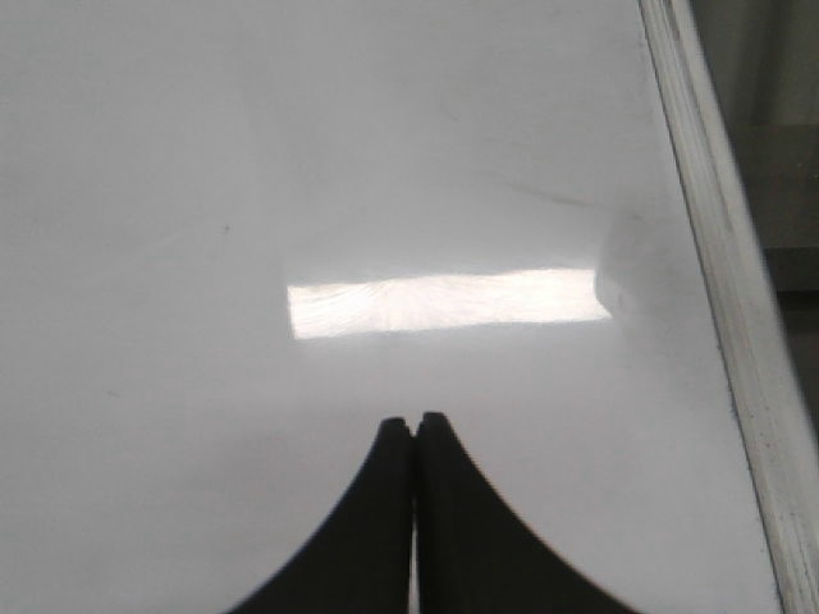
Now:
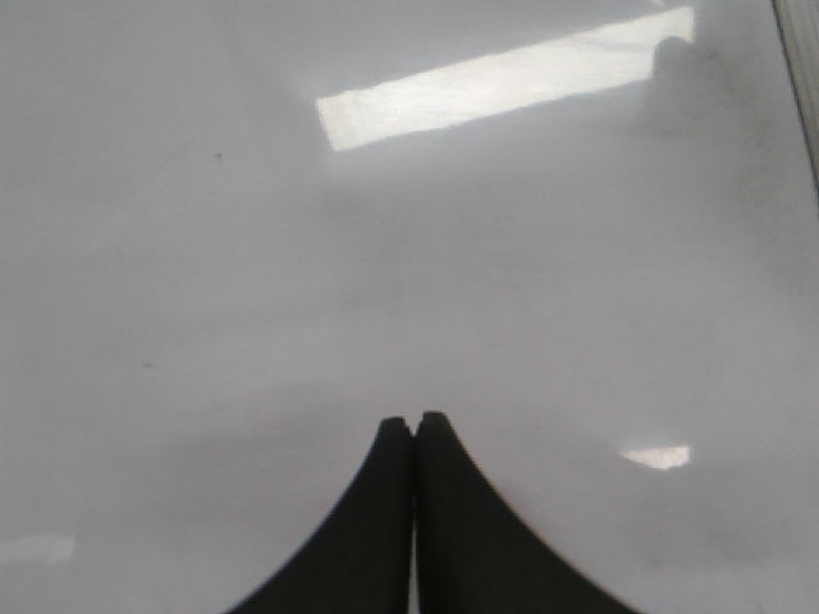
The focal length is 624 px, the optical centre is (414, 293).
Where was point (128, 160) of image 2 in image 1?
[144, 223]
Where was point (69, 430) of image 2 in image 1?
[10, 450]
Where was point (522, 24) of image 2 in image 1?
[492, 177]
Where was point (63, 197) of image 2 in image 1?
[75, 244]
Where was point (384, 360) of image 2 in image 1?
[333, 421]
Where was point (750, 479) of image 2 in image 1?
[655, 576]
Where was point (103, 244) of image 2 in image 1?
[99, 287]
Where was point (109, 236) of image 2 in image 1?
[107, 280]
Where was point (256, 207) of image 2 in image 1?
[247, 276]
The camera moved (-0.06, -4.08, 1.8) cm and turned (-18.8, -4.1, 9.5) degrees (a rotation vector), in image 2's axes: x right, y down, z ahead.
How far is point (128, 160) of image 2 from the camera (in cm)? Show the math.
In image 1: (144, 223)
Lens distortion: small
Without the rotation = (144, 223) rotated by (18.8, 4.1, -9.5) degrees = (150, 53)
Shift in y = 53 - 160 = -107 px
Pixels from centre = 53 - 293 = -240 px
Depth = (focal length * move down - pixels from centre * move ahead) / shift = (624 * (-4.08) - (-240) * 1.8) / (-107) = (-2545.92 - (-432)) / (-107) = -2113.92 / (-107) = 19.8 cm
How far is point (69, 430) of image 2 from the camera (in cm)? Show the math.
In image 1: (10, 450)
Lens distortion: small
Without the rotation = (10, 450) rotated by (18.8, 4.1, -9.5) degrees = (98, 296)
Shift in y = 296 - 430 = -134 px
Pixels from centre = 296 - 293 = 3 px
Depth = (focal length * move down - pixels from centre * move ahead) / shift = (624 * (-4.08) - 3 * 1.8) / (-134) = (-2545.92 - 5.4) / (-134) = -2551.32 / (-134) = 19.0 cm
